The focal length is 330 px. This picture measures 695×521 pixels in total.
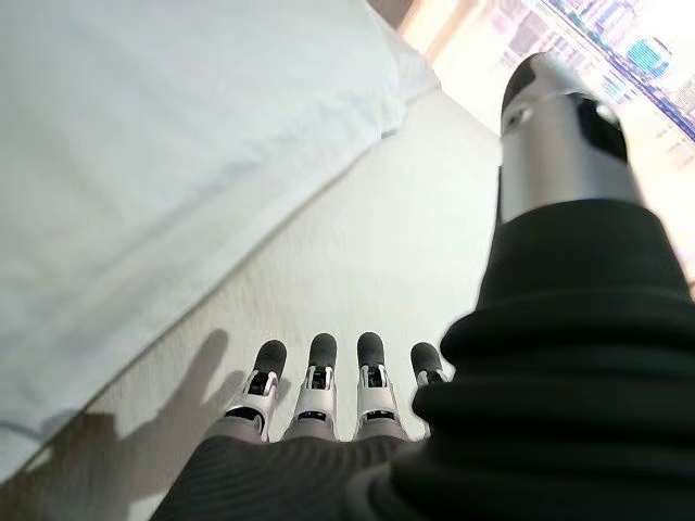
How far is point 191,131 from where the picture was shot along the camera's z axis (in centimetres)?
24.8

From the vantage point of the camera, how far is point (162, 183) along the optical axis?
22.6cm

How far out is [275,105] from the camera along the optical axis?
1.018ft

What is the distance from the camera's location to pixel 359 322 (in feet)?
0.862

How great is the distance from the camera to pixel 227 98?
28.1 cm

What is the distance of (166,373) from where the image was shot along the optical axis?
219mm

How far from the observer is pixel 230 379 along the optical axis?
0.226 metres
